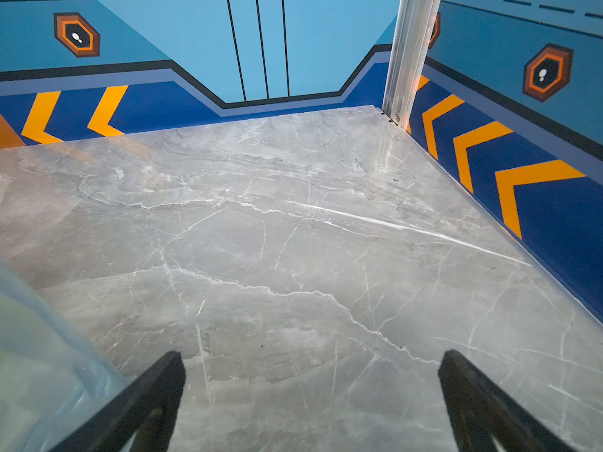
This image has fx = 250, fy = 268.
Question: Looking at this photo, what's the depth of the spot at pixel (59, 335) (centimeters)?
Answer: Looks like 19 cm.

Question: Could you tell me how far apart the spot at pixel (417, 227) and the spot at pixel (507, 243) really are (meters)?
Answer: Somewhere around 0.08 m.

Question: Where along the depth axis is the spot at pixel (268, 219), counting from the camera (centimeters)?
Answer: The spot at pixel (268, 219) sits about 26 cm away.

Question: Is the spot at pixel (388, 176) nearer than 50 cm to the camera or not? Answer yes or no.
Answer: Yes.

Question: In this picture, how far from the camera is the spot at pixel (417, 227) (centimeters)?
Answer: Roughly 25 cm from the viewpoint.

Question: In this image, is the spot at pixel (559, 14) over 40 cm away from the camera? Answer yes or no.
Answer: No.

